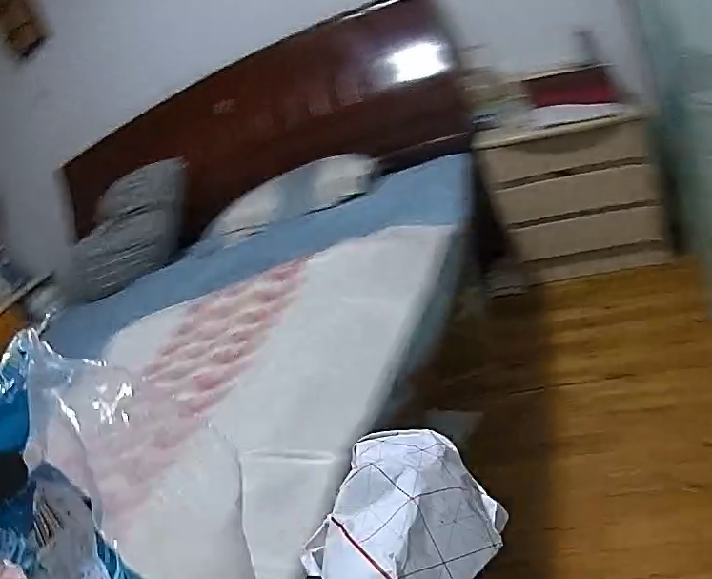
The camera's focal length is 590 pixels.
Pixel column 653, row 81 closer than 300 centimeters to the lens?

yes

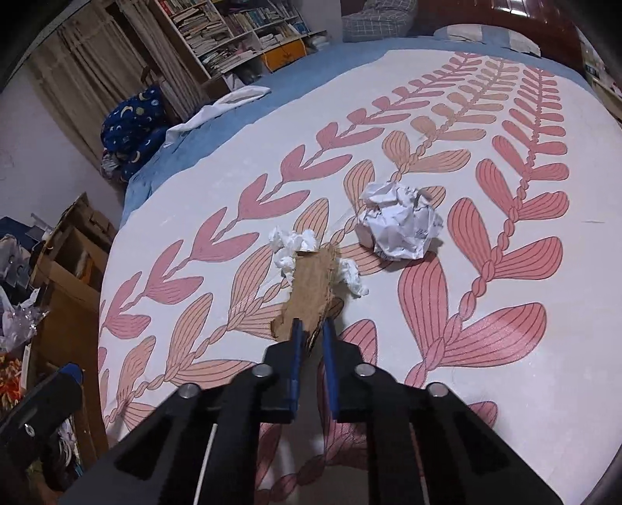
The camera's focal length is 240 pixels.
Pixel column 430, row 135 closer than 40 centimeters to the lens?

yes

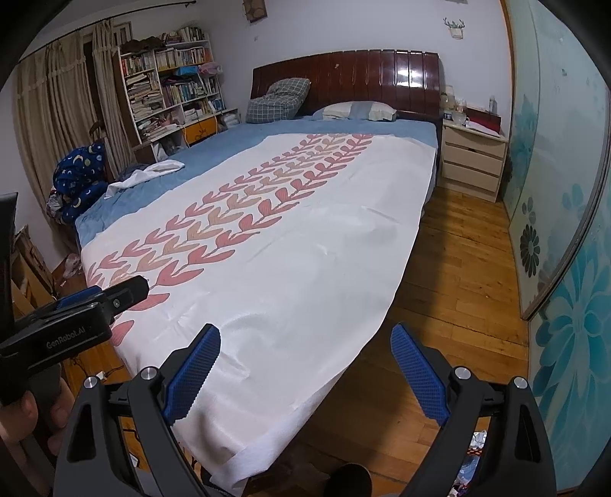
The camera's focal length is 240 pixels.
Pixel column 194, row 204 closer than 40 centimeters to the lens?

no

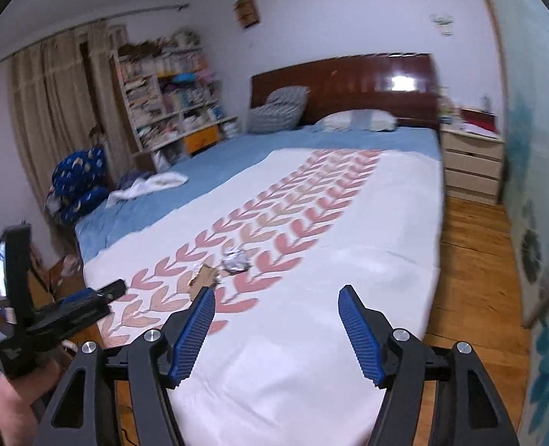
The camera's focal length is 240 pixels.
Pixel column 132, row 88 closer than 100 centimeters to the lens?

no

